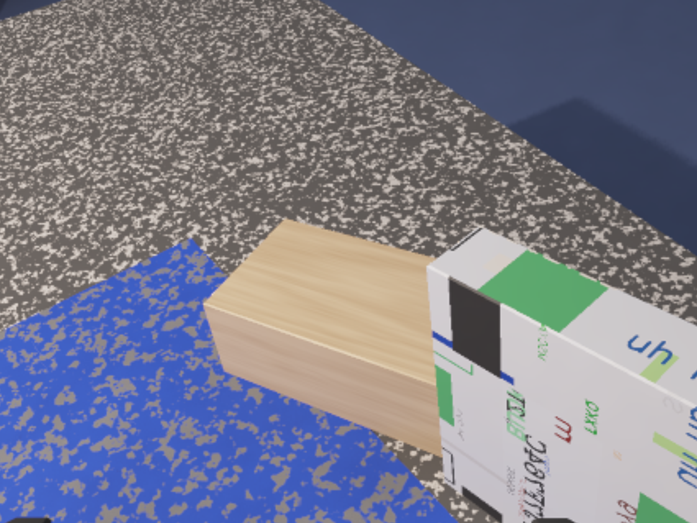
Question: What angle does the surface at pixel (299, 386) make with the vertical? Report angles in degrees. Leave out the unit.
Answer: 0

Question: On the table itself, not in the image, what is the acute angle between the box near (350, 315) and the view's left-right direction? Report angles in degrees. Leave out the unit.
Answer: 30

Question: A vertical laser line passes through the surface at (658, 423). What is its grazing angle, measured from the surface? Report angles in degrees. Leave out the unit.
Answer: 0

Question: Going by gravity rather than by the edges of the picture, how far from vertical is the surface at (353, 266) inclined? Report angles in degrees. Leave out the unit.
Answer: 90

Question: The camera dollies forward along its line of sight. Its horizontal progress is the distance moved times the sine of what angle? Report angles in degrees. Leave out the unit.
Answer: 51

